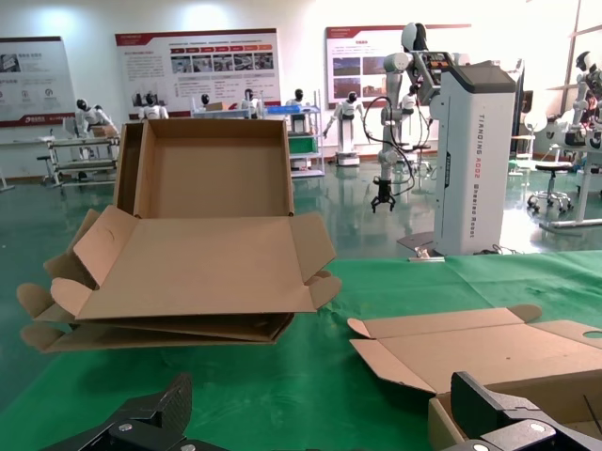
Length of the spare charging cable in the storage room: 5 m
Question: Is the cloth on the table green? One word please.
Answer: Yes

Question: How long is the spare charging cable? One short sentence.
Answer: The spare charging cable is 5 m long.

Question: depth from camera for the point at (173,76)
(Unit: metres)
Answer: 5.67

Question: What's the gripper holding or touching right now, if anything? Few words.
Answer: Nothing that I can see

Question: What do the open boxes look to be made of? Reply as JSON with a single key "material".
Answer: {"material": "cardboard"}

